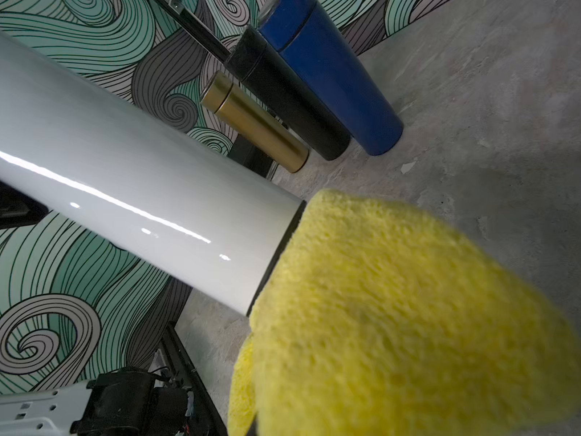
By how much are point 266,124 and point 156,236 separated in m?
0.402

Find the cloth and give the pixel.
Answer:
(405,320)

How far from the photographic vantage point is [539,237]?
0.186 meters

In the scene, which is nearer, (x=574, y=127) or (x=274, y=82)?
(x=574, y=127)

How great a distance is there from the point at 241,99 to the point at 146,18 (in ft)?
1.616

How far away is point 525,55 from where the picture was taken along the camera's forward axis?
0.256 meters

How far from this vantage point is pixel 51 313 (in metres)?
0.600

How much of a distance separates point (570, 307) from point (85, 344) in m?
0.873

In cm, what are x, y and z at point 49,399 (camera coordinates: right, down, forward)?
(-32.1, 22.5, 35.2)

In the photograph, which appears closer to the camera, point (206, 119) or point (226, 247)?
point (226, 247)

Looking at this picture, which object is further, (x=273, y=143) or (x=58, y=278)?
(x=58, y=278)

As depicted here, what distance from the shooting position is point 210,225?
10.4 cm

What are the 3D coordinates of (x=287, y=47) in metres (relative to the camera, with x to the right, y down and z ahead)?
(-0.002, -0.173, 0.264)

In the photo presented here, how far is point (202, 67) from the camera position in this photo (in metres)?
0.767

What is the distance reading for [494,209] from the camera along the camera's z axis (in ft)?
0.715

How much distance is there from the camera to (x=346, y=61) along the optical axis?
27.6cm

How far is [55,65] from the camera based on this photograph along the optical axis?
0.120 metres

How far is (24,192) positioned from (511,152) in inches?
14.24
